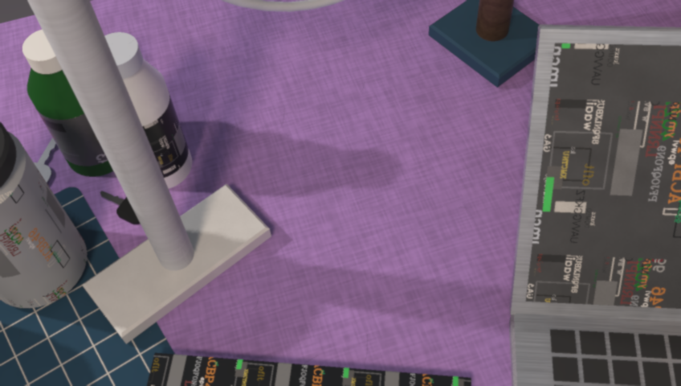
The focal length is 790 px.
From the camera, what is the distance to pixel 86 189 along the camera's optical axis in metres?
0.615

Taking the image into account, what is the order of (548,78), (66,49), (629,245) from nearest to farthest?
(66,49) → (548,78) → (629,245)

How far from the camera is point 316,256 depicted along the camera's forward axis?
0.573m

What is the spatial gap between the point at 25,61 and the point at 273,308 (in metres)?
0.334

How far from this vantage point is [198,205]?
0.584 metres

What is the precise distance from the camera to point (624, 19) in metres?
0.687

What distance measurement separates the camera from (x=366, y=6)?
0.711m

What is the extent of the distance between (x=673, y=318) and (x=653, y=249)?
5.5 centimetres

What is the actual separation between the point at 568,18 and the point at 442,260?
269mm

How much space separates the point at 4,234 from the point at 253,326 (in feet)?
0.565

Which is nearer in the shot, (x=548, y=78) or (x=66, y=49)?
(x=66, y=49)

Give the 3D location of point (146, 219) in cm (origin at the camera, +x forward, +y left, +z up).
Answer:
(49.8, 12.3, -1.7)

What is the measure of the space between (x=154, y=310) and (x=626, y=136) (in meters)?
0.327

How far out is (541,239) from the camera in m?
0.505

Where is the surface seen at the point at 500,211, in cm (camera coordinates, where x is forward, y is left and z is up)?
(58.7, -11.9, -1.4)

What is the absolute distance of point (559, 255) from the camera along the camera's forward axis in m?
0.508

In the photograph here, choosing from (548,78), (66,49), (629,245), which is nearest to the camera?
(66,49)

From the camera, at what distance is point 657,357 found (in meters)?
0.506

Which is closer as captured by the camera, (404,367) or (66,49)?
(66,49)

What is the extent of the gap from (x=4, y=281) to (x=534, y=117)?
1.172 ft

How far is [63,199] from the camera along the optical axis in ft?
2.005

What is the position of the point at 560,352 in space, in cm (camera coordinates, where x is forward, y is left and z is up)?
(51.1, -14.3, -10.4)

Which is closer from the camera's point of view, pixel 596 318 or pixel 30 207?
pixel 30 207
